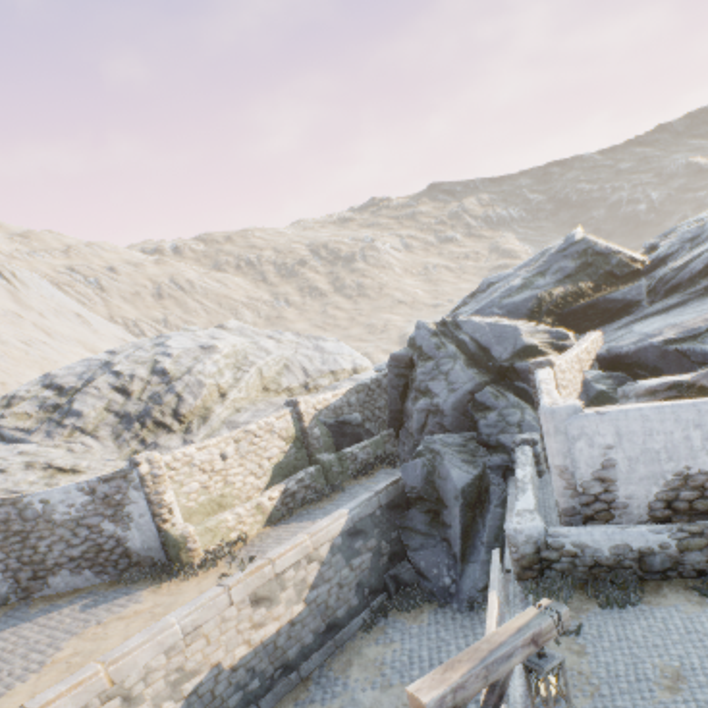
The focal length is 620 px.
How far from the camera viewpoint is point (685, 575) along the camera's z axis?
9726 mm

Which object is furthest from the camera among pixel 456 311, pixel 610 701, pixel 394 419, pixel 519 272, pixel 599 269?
pixel 456 311

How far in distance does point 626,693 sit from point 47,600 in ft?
51.2

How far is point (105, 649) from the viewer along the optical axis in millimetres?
13011

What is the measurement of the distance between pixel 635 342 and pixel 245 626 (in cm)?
1446

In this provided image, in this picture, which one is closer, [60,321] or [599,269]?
[599,269]

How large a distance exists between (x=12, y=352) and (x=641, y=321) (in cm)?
5529

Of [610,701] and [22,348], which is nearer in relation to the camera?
[610,701]

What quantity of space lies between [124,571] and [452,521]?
30.5 ft

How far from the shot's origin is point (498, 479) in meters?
17.7

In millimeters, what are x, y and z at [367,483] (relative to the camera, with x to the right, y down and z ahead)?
(512, 4477, 20596)

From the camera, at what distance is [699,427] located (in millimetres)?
9814

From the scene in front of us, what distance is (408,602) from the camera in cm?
1753

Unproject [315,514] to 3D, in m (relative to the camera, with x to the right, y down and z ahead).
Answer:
(-1.14, 5.01, 18.67)

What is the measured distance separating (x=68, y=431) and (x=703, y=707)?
23.2 meters

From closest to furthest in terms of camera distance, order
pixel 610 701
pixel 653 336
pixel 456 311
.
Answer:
pixel 610 701 < pixel 653 336 < pixel 456 311

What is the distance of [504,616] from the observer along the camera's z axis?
9.19 meters

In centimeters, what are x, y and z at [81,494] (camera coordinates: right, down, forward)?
(-735, 396, 1720)

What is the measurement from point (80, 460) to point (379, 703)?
45.8 feet

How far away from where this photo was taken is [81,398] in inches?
1025

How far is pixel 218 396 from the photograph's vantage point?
2623 cm

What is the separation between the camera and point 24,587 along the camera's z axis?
1757 centimetres
